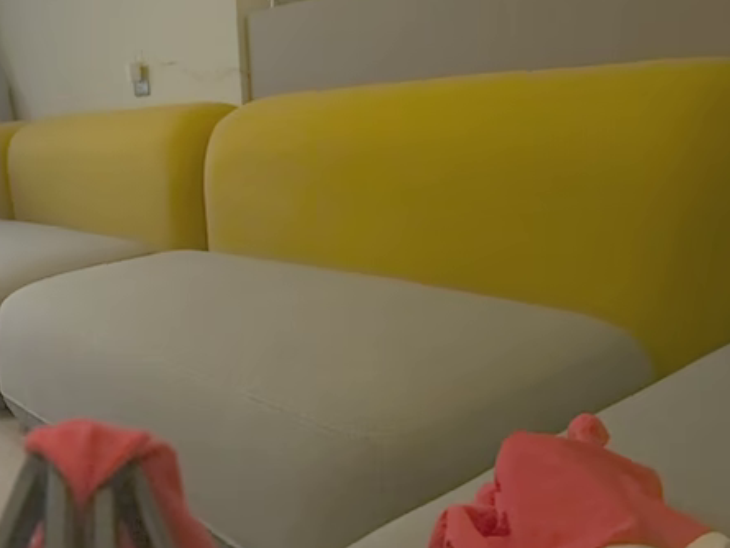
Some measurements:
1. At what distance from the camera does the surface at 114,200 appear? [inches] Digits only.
90.0
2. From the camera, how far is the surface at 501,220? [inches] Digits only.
56.5
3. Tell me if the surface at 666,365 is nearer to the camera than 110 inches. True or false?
True
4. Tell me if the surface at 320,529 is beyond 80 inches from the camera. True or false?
False
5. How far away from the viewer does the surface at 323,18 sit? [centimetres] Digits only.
212.2
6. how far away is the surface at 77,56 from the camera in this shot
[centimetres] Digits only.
298.2
